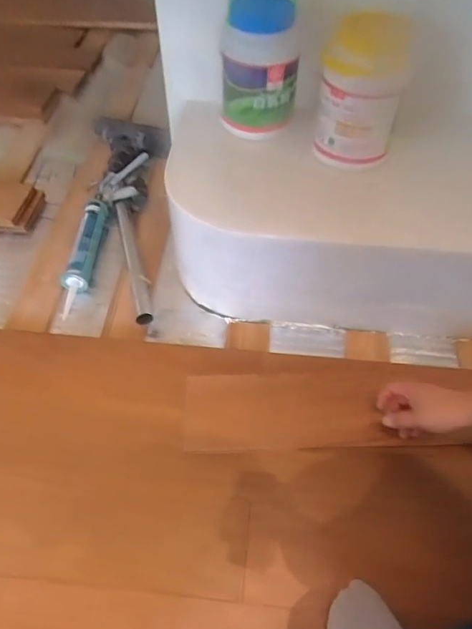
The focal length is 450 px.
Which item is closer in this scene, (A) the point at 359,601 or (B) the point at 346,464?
(A) the point at 359,601

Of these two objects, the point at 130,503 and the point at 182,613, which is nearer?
the point at 182,613

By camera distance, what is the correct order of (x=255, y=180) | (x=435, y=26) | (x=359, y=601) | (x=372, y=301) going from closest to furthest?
1. (x=359, y=601)
2. (x=435, y=26)
3. (x=372, y=301)
4. (x=255, y=180)

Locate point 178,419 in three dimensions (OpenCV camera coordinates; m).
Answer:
(-0.093, 0.172, 0.735)

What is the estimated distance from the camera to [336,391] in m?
0.784

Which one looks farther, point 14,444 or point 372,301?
point 372,301

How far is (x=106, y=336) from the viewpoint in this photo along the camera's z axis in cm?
87.4

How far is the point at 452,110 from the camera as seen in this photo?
2.831 ft

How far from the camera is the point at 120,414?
76.3 centimetres

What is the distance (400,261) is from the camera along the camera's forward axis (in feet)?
2.507

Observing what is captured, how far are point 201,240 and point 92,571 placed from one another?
529 millimetres

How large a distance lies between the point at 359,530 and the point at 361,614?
11.3 cm

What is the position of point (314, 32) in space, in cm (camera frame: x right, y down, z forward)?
(12.9, -46.0, 75.7)

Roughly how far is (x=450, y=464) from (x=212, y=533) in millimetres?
385

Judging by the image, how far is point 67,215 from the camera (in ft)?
3.803

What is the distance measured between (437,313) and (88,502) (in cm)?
68.3

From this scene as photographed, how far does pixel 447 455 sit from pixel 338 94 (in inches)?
24.26

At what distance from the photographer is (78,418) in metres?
0.762

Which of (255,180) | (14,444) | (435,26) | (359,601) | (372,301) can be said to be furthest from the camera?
(255,180)

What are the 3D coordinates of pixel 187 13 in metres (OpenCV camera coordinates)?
(-0.089, -0.551, 0.854)

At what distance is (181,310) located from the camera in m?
0.955

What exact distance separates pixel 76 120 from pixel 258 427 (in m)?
1.101

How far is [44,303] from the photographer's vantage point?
1.014m
